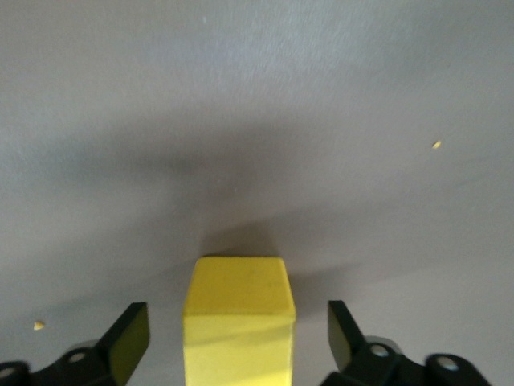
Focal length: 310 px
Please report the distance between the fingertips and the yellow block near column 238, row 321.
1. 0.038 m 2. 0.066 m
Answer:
1
